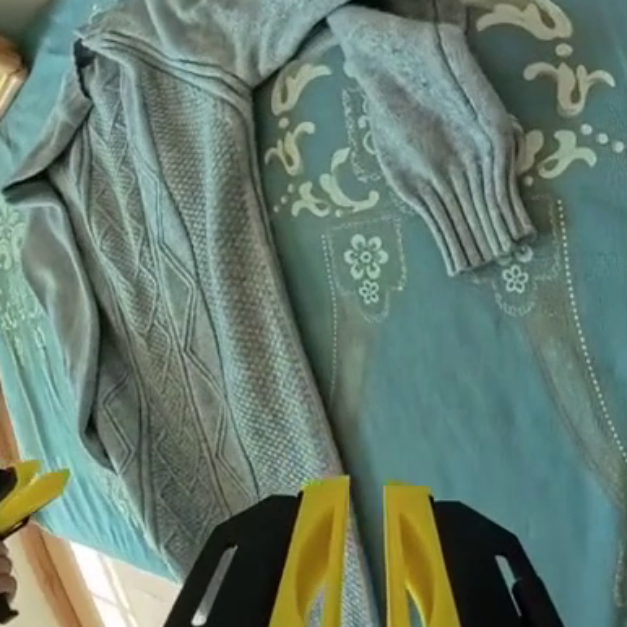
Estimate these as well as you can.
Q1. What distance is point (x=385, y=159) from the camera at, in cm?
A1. about 34.3 centimeters

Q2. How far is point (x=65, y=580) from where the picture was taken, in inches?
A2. about 101.6 inches

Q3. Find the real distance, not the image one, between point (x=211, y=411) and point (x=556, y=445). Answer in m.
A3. about 0.327 meters

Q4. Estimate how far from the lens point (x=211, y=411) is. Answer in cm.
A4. about 46.0 centimeters

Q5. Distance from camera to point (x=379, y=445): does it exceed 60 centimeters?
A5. no

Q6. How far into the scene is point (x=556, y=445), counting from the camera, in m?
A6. about 0.277 meters

